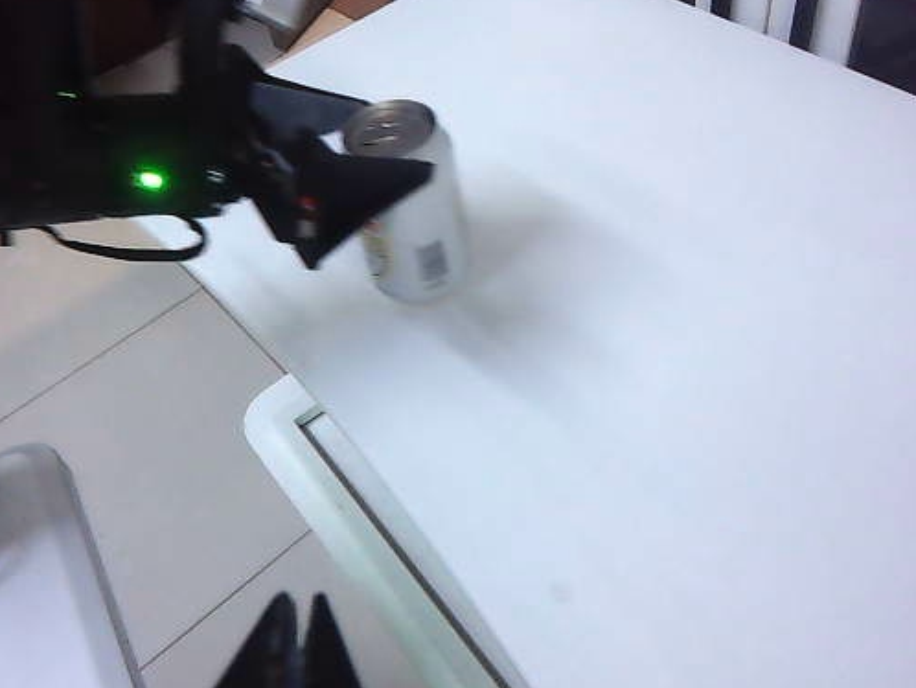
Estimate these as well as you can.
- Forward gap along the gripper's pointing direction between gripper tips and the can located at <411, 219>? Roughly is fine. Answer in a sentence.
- The gripper's remaining advance to be level with the can located at <411, 219> is 35 cm.
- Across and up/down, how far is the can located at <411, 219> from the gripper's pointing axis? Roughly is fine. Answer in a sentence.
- The in-plane displacement from the gripper axis to the can located at <411, 219> amounts to 2 cm right and 13 cm down.
